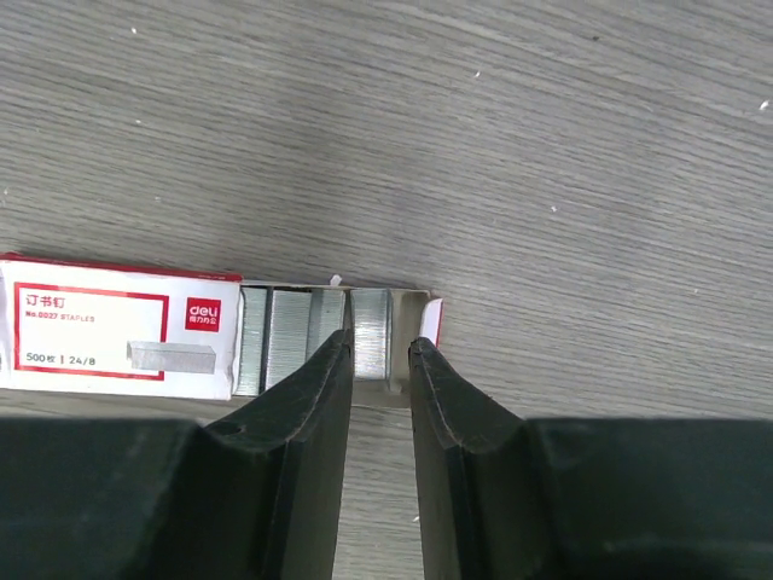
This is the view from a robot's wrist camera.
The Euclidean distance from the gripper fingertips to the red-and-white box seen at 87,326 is 9 centimetres.
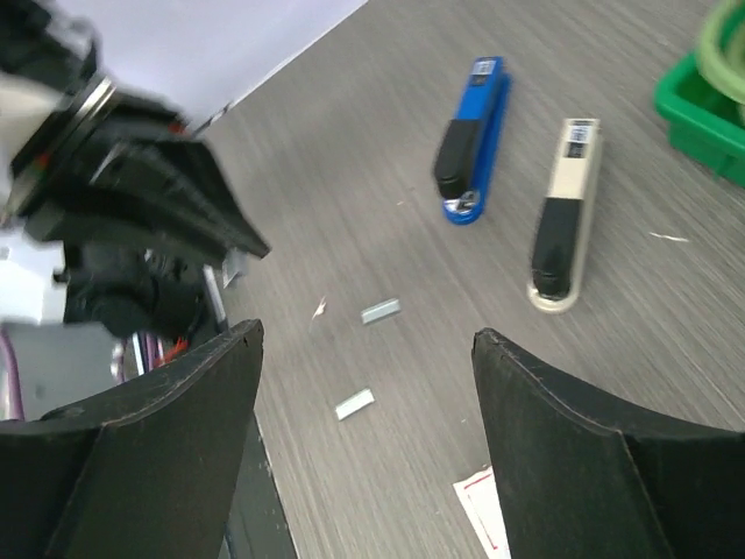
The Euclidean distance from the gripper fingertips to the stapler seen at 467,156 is 25 centimetres.
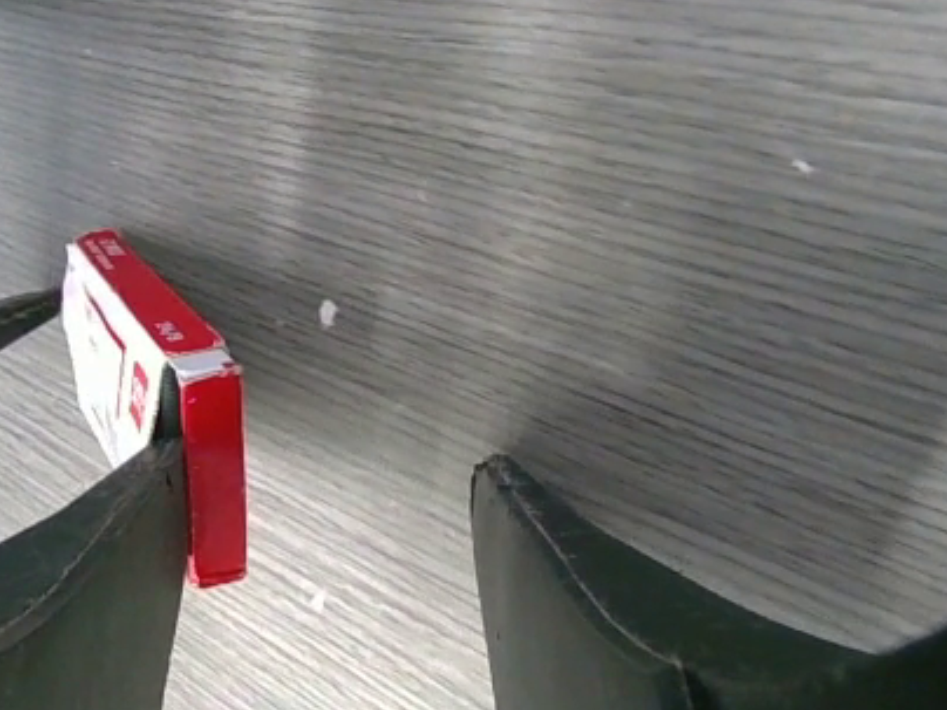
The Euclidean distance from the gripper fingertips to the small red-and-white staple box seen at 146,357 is 3 centimetres.
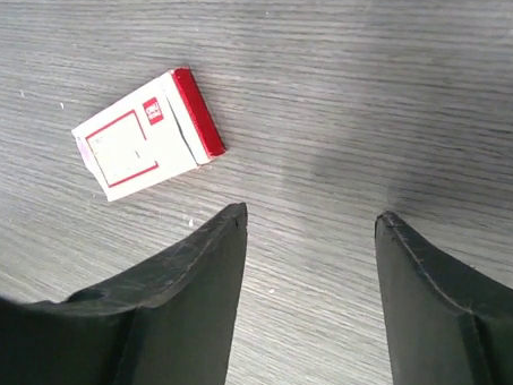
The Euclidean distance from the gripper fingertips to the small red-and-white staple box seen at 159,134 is 8 centimetres.
